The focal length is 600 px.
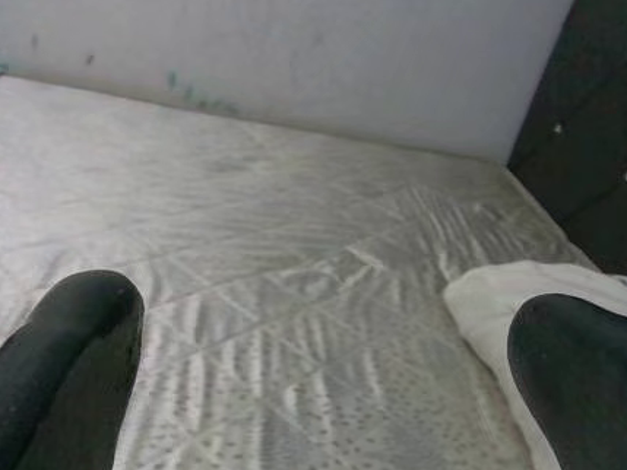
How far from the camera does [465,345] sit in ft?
2.71

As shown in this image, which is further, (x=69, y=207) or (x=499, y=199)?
(x=499, y=199)

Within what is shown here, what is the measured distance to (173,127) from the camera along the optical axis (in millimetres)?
1301

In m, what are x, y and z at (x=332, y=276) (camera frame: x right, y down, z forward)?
(0.028, 0.065, 0.903)

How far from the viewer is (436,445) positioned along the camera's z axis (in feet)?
2.09

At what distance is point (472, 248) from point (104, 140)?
2.404 ft

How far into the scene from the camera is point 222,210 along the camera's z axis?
1.01 m

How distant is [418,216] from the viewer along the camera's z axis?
116.8cm

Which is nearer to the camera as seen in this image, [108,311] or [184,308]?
[108,311]

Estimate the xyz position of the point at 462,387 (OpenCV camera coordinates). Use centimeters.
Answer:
(18.7, 19.4, 74.1)

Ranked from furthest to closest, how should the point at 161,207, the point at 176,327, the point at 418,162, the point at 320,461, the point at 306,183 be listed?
the point at 418,162 > the point at 306,183 > the point at 161,207 > the point at 176,327 > the point at 320,461

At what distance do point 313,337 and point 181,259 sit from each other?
0.23 metres

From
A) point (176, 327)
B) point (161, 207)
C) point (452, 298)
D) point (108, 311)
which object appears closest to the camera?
point (108, 311)

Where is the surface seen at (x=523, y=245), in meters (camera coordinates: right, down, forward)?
(0.405, 0.023, 1.158)

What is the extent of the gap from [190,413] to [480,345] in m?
0.38

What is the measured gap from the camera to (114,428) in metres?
0.09

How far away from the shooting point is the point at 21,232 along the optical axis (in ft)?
2.67

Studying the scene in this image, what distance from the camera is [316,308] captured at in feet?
2.68

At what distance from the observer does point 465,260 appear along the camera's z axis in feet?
3.44

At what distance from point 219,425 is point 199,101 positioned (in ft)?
3.33

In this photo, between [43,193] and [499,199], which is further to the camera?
[499,199]

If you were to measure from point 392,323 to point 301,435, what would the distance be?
0.892 feet

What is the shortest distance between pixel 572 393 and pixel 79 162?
3.518ft
